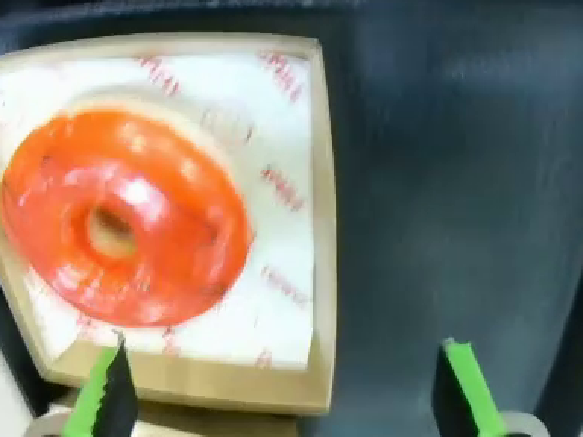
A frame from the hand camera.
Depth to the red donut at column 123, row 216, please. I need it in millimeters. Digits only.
178
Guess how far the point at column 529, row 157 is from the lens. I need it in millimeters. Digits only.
185
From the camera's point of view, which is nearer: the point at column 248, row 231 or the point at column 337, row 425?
point at column 248, row 231
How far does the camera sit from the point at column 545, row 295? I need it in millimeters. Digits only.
214
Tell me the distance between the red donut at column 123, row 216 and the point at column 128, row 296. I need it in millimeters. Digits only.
35
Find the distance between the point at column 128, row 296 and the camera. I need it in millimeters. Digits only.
196
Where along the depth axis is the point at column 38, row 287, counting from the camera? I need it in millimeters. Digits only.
207
